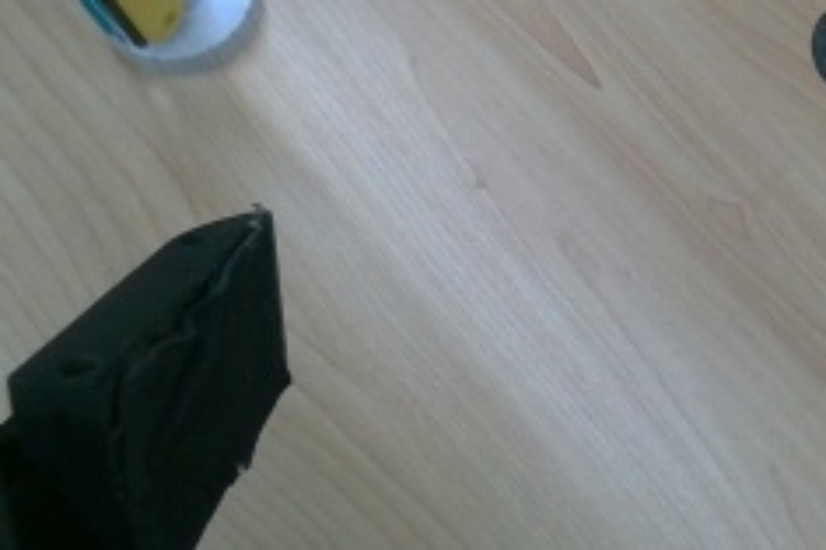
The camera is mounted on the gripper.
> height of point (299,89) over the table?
It's 0.0 cm up.
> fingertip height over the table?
I'd estimate 17.2 cm.
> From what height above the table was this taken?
It's 28.0 cm up.
